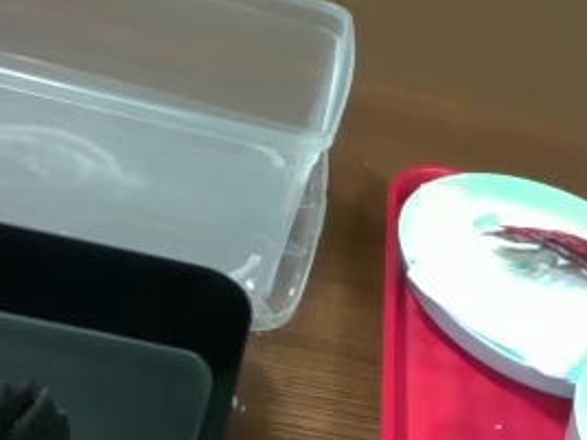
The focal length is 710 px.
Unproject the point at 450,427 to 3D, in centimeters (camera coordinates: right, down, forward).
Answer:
(7.0, 9.2, 31.5)

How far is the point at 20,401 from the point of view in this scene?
0.308 ft

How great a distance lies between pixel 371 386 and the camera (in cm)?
33.2

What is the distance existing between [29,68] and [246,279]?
216 millimetres

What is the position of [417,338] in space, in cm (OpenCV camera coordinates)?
(6.3, 5.9, 35.7)

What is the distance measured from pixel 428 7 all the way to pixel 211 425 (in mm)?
410

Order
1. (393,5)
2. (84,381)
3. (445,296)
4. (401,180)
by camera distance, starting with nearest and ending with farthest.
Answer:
(84,381)
(445,296)
(401,180)
(393,5)

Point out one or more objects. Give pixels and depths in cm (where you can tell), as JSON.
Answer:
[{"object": "clear tub", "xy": [31, 55]}, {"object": "plate", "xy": [467, 263], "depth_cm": 39.3}]

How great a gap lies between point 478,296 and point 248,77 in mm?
203

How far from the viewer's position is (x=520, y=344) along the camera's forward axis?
346 millimetres

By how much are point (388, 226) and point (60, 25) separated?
0.778 ft

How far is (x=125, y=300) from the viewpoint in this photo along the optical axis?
0.32m

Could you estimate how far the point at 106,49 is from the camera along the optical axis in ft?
1.51

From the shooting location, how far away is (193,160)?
0.33 metres

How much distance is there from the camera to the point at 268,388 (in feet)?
1.05

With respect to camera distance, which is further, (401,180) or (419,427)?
(401,180)

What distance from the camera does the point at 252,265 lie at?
372 millimetres
